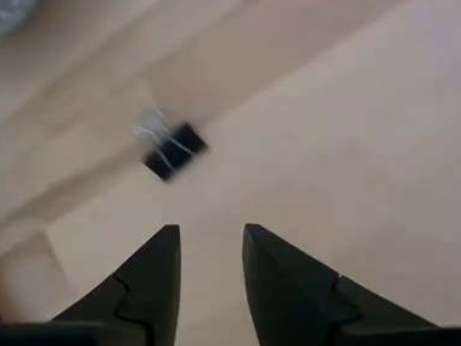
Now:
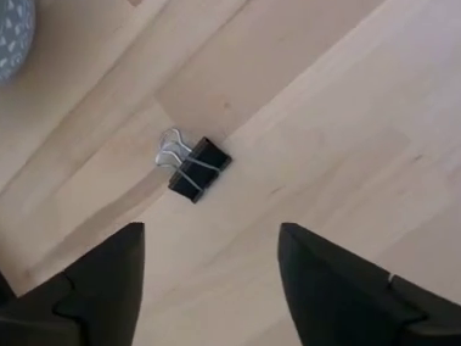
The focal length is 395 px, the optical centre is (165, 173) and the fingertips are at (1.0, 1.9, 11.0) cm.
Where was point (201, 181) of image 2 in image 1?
[174, 162]
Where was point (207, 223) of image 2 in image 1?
[174, 203]
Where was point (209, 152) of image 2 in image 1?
[187, 136]
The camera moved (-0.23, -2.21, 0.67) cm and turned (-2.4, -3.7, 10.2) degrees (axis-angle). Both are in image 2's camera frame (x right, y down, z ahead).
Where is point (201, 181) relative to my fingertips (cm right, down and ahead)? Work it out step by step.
In image 1: (174, 162)
Lens distortion: small
With the camera's turn undone = (174, 162) rotated by (2.4, 3.7, -10.2) degrees = (196, 142)
Disparity in y = 142 − 181 = -39 px
Pixels from centre = 142 − 173 = -31 px
Depth = (focal length × move down − pixels from centre × move ahead) / disparity = (395 × (-2.21) − (-31) × 0.67) / (-39) = (-872.95 − (-20.77)) / (-39) = -852.18 / (-39) = 21.9 cm
Right of the camera = (x − centre x) × depth / focal length = (201 − 165) × 21.9 / 395 = 2.0 cm
Down from the camera = (y − centre y) × depth / focal length = (181 − 173) × 21.9 / 395 = 0.4 cm
From the fingertips = (right, down, depth) − fingertips = (2.0, 0.4, 21.9) − (1.0, 1.9, 11.0) = (1.0, -1.5, 10.9) cm
Between the fingers? no
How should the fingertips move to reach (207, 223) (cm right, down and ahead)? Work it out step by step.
In image 1: (174, 203)
Lens distortion: small
With the camera's turn undone = (174, 203) rotated by (2.4, 3.7, -10.2) degrees = (203, 182)
Disparity in y = 182 − 223 = -41 px
Pixels from centre = 182 − 173 = 9 px
Depth = (focal length × move down − pixels from centre × move ahead) / disparity = (395 × (-2.21) − 9 × 0.67) / (-41) = (-872.95 − 6.03) / (-41) = -878.98 / (-41) = 21.4 cm
Right of the camera = (x − centre x) × depth / focal length = (207 − 165) × 21.4 / 395 = 2.3 cm
Down from the camera = (y − centre y) × depth / focal length = (223 − 173) × 21.4 / 395 = 2.7 cm
From the fingertips = (right, down, depth) − fingertips = (2.3, 2.7, 21.4) − (1.0, 1.9, 11.0) = (1.3, 0.8, 10.4) cm
Between the fingers? no
